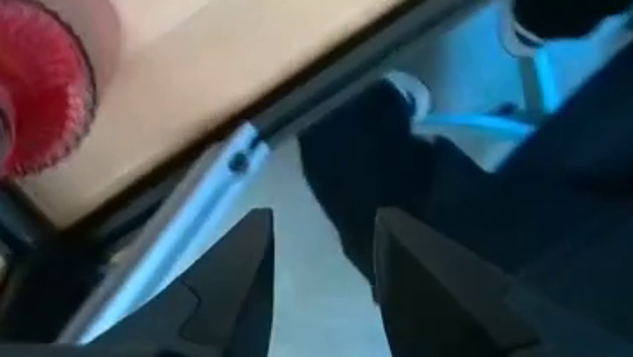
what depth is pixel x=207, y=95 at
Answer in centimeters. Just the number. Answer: 27.0
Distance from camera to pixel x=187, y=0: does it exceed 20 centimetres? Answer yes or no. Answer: yes
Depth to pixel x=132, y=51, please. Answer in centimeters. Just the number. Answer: 25.2
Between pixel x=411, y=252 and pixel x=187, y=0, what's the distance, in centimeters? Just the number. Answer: 19.9
